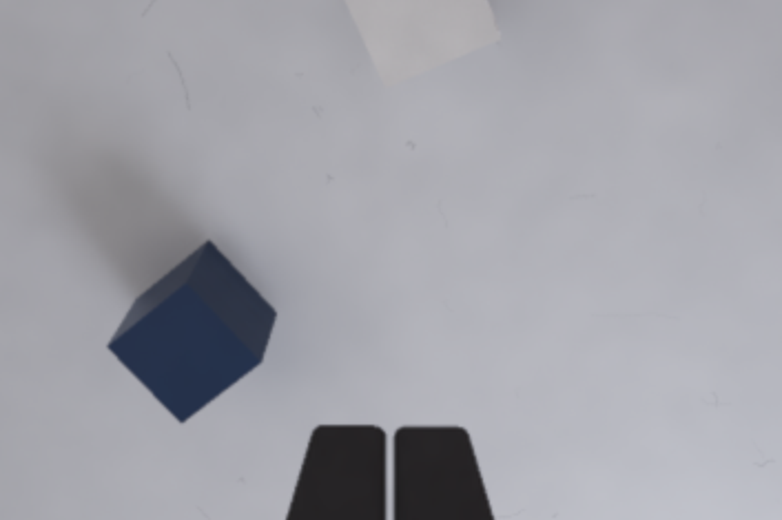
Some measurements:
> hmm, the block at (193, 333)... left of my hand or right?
Should be left.
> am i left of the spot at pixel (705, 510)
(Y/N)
Y
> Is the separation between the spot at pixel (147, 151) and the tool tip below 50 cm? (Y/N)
Y
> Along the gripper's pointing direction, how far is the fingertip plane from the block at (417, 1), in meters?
0.284 m more.
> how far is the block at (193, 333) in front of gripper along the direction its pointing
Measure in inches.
11.5 in more.
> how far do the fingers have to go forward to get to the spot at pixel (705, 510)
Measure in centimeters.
About 33.2 cm.
